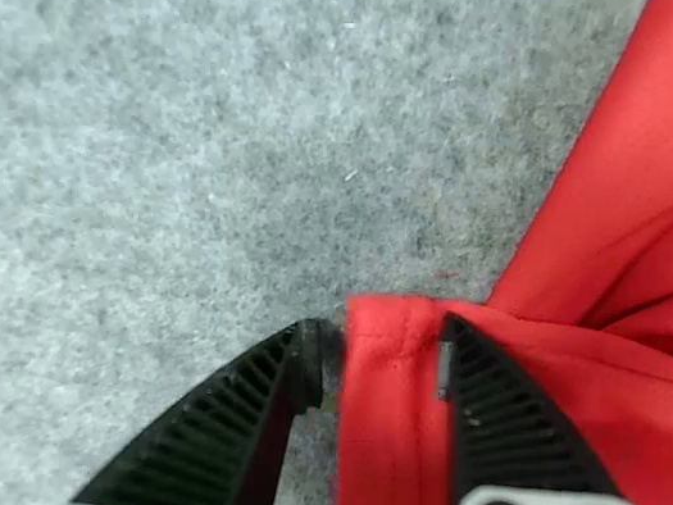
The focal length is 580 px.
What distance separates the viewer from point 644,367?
0.116 metres

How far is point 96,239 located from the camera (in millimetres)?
115

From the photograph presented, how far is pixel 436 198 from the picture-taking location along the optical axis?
121 millimetres

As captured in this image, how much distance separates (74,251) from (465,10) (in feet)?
0.296

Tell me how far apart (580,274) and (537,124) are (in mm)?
33

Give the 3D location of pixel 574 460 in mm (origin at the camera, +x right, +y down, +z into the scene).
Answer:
(34, 30, 85)

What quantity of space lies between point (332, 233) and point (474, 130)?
0.120 ft

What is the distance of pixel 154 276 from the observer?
118 mm

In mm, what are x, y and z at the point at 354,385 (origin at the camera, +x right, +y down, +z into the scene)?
(4, 26, 117)

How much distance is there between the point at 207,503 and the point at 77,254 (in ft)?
0.190

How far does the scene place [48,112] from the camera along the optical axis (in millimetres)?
108

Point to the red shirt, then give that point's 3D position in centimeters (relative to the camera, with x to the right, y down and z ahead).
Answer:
[624,249], at (5.7, -0.1, 11.6)

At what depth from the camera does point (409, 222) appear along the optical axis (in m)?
0.121

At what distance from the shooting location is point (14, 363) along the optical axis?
11.9cm

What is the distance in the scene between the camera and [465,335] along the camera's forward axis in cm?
11.1
